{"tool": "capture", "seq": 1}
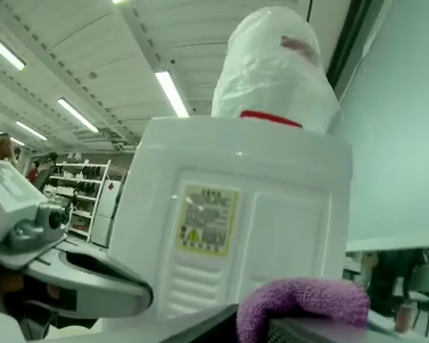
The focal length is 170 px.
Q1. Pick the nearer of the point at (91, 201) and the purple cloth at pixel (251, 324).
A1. purple cloth at pixel (251, 324)

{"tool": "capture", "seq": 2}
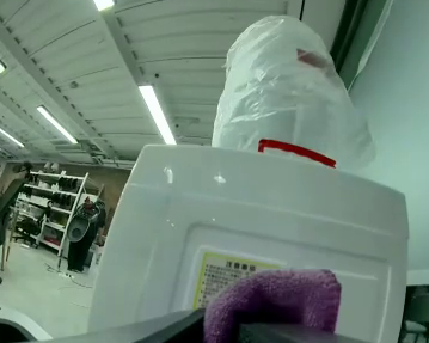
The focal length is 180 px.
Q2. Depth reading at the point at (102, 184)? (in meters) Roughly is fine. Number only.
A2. 4.08

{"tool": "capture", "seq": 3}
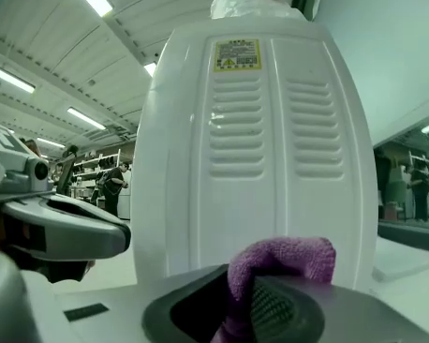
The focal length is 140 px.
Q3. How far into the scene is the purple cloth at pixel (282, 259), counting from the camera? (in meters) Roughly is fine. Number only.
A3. 0.07

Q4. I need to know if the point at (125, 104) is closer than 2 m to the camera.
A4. no

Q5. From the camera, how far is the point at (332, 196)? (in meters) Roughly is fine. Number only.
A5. 0.10

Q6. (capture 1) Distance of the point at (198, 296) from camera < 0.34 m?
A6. yes

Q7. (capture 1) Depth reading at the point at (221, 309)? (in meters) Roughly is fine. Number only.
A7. 0.08

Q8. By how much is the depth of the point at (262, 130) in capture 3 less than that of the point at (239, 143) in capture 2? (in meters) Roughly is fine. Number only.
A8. 0.13

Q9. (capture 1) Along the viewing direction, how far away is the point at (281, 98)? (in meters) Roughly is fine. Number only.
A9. 0.27

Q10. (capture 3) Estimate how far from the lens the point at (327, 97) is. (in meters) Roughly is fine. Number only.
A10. 0.12

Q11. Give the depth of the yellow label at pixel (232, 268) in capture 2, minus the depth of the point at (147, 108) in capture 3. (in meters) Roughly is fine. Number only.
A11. -0.06

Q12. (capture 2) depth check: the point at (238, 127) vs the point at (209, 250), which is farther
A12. point at (238, 127)

